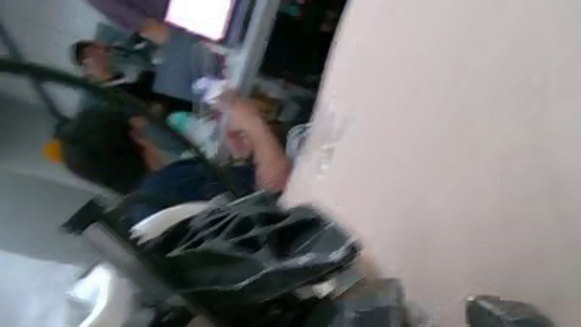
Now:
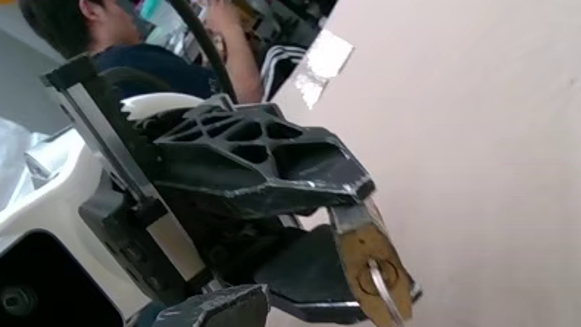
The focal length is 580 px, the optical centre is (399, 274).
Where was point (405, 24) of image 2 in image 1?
[388, 74]
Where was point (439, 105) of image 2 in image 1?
[431, 141]
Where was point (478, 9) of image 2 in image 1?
[446, 41]
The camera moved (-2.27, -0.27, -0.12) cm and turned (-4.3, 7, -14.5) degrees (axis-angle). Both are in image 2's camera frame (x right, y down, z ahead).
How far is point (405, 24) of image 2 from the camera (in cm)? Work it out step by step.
Match in image 1: (388, 74)
Lens distortion: small
Corrected for the turn = (388, 74) rotated by (4.3, -7, 14.5) degrees = (374, 18)
Disparity in x = 374 − 405 = -31 px
Pixels from centre = 374 − 399 = -25 px
Depth = (focal length × move right − pixels from centre × move ahead) / disparity = (580 × (-2.27) − (-25) × (-0.12)) / (-31) = (-1316.6 − 3) / (-31) = -1319.6 / (-31) = 42.6 cm
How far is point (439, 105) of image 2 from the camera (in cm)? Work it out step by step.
Match in image 1: (431, 141)
Lens distortion: small
Corrected for the turn = (431, 141) rotated by (4.3, -7, 14.5) degrees = (399, 99)
Disparity in x = 399 − 439 = -40 px
Pixels from centre = 399 − 399 = 0 px
Depth = (focal length × move right − pixels from centre × move ahead) / disparity = (580 × (-2.27) − 0 × (-0.12)) / (-40) = (-1316.6 − 0) / (-40) = -1316.6 / (-40) = 32.9 cm
